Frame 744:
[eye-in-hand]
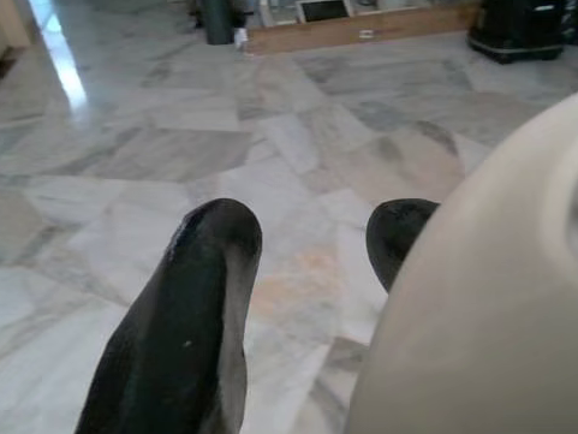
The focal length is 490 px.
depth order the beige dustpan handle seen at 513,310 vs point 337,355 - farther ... Point 337,355
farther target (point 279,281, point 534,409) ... Point 279,281
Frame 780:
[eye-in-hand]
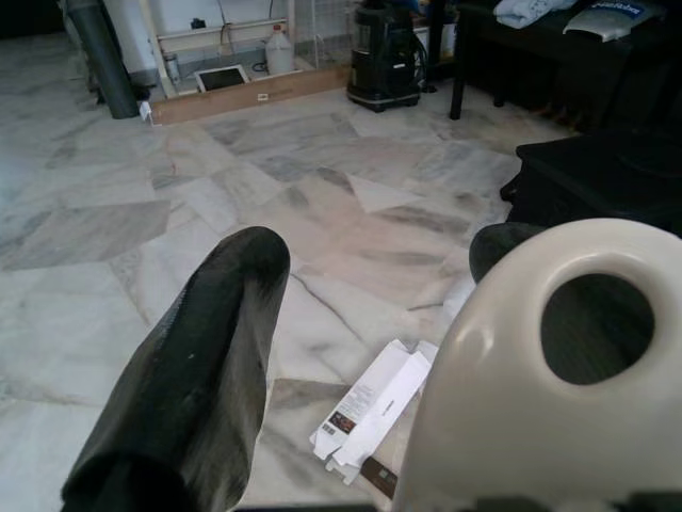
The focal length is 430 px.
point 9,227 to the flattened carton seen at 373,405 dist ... 52 inches
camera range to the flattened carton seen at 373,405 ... 33 inches
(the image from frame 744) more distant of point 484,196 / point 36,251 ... Point 36,251
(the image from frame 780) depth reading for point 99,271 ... 47 inches
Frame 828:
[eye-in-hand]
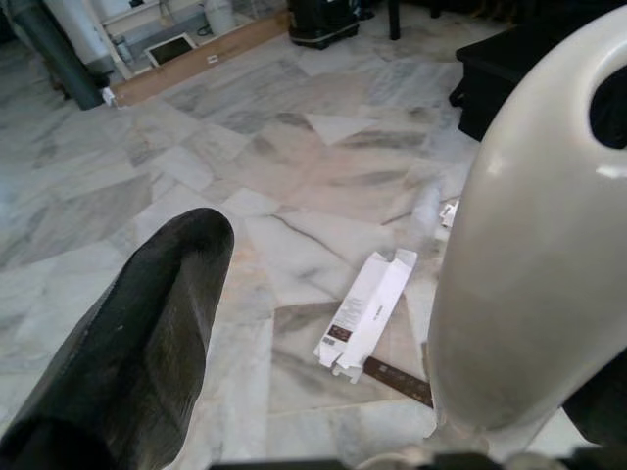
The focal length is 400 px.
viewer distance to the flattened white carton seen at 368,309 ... 34 inches
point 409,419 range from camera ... 29 inches
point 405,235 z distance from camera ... 41 inches
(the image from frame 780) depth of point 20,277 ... 47 inches
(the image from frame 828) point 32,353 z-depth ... 40 inches
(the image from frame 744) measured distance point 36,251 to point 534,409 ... 52 inches
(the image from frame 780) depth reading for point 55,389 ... 36 inches
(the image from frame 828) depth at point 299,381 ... 33 inches
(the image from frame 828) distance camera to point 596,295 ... 2 inches
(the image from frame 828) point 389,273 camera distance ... 36 inches
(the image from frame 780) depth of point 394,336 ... 40 inches
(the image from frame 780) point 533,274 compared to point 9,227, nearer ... Point 533,274
